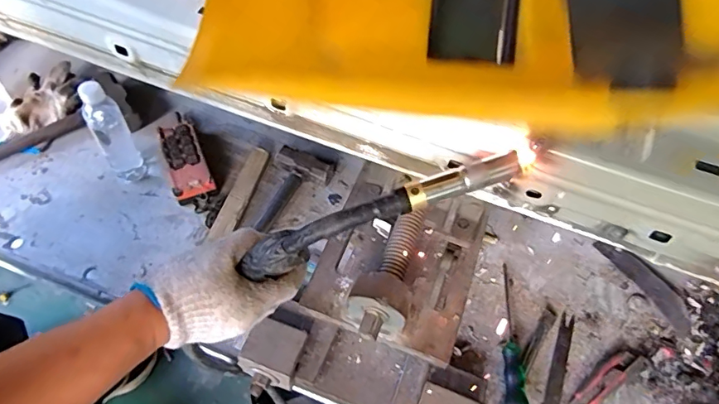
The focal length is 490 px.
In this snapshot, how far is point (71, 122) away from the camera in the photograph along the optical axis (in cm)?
94.1

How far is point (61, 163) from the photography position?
2.990ft

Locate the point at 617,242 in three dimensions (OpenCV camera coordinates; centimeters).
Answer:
(24.6, 3.8, 47.4)

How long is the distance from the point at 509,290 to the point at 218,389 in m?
0.772

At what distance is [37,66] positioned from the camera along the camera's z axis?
1058 millimetres

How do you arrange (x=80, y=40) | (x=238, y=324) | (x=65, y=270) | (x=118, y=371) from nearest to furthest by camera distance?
(x=118, y=371), (x=238, y=324), (x=80, y=40), (x=65, y=270)

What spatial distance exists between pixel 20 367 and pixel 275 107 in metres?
0.304

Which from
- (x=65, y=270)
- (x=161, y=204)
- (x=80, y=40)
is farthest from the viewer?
(x=161, y=204)

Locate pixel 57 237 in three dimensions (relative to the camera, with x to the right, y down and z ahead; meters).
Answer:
(-0.508, 0.059, 0.824)

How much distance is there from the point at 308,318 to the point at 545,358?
0.370 m

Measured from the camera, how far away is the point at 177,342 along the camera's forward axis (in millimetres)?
428

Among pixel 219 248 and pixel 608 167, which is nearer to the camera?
pixel 608 167

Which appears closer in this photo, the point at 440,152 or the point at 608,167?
the point at 608,167

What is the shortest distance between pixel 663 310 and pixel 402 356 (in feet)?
1.458

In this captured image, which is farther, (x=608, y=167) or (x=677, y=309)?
(x=677, y=309)

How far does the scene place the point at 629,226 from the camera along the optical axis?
443 mm

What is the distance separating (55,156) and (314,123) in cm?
66.7

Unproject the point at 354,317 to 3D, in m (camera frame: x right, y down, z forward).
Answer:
(-0.006, 0.122, 0.522)

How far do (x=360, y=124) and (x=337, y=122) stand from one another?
0.026 m

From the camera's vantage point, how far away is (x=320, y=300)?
1.755 feet

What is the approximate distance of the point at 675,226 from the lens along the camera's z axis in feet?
1.366

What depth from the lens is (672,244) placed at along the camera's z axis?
437 millimetres

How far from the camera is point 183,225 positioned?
2.798 ft
